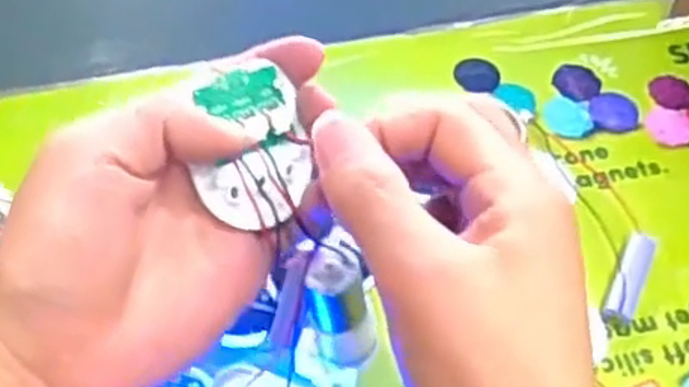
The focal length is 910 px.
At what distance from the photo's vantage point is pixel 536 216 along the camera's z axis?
26.9 centimetres

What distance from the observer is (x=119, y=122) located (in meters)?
0.274

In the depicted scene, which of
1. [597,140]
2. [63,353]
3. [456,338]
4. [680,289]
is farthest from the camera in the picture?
[597,140]

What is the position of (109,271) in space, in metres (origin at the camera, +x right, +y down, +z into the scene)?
(-0.073, 0.024, 0.277)

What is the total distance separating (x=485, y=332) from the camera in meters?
0.253

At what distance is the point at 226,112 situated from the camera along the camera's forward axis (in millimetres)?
311

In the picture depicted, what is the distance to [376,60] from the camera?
56.9cm

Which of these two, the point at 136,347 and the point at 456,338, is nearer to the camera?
the point at 456,338

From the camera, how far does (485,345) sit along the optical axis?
0.827 feet

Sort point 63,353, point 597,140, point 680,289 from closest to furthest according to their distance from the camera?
1. point 63,353
2. point 680,289
3. point 597,140

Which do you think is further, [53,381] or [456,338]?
[53,381]

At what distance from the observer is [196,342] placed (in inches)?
12.03

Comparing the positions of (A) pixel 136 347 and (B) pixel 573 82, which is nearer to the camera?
(A) pixel 136 347

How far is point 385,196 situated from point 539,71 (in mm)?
334

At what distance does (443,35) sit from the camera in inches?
23.31

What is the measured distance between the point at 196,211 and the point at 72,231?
5.4cm

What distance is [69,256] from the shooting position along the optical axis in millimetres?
267

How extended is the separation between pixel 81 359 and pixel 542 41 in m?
0.397

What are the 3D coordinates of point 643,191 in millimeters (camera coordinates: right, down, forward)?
(168, -1, 527)

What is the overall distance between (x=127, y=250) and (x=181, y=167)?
0.038 meters

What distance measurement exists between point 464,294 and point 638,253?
0.263m

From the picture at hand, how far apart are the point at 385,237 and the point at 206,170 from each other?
0.268 feet

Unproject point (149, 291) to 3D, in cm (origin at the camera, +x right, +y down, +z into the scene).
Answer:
(-6.4, 3.2, 29.7)
